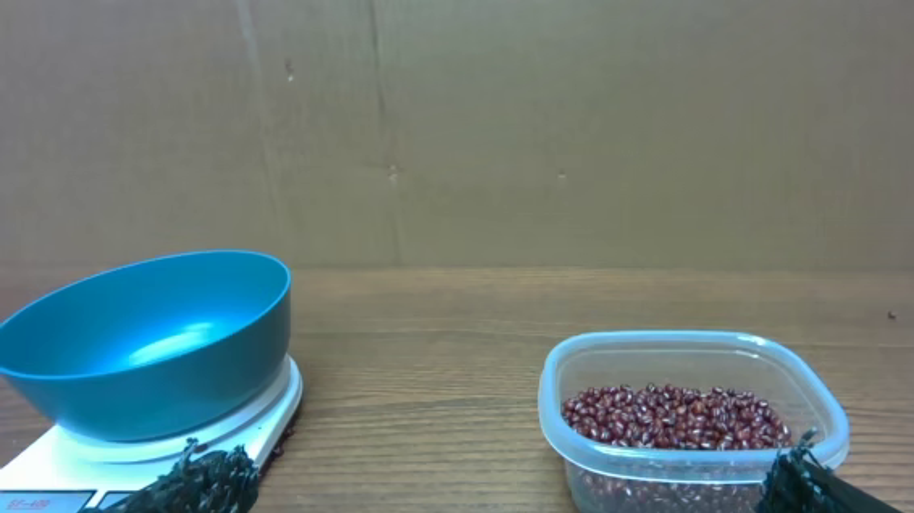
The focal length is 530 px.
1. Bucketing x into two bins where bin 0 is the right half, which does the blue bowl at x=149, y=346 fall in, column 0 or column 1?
column 1
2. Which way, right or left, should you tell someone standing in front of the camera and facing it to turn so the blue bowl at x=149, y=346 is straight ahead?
right
